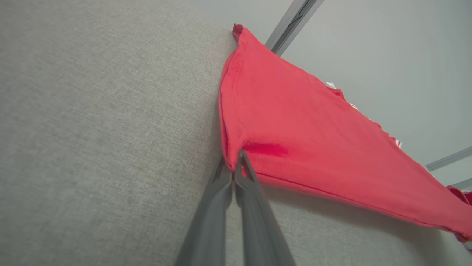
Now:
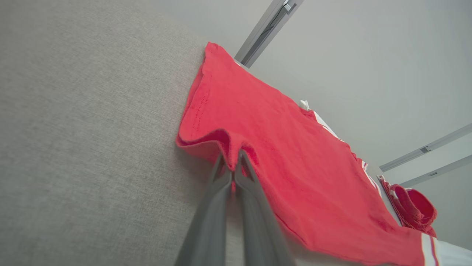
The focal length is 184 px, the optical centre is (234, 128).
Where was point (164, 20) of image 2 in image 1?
[191, 11]
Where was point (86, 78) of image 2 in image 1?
[115, 66]
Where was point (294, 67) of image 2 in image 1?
[327, 57]
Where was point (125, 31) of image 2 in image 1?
[153, 21]
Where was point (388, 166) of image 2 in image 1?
[434, 165]
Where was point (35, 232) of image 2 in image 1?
[60, 228]
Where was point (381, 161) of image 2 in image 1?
[425, 160]
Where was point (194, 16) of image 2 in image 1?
[219, 10]
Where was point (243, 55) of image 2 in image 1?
[271, 47]
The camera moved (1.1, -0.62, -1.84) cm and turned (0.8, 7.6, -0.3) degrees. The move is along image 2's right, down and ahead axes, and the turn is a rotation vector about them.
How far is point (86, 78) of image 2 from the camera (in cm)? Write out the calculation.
In image 1: (115, 66)
Lens distortion: small
Corrected for the turn = (115, 66) rotated by (-0.8, -7.6, 0.3) degrees = (78, 62)
Shift in y = 62 - 78 = -16 px
Pixels from centre = 62 - 128 = -66 px
Depth = (focal length * move down - pixels from centre * move ahead) / shift = (184 * (-0.62) - (-66) * (-1.84)) / (-16) = (-114.08 - 121.44) / (-16) = -235.52 / (-16) = 14.7 cm
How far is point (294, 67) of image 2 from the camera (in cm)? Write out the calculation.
In image 1: (327, 57)
Lens distortion: small
Corrected for the turn = (327, 57) rotated by (-0.8, -7.6, 0.3) degrees = (298, 64)
Shift in x = 298 - 294 = 4 px, too small to triangulate
Depth: about 68.4 cm
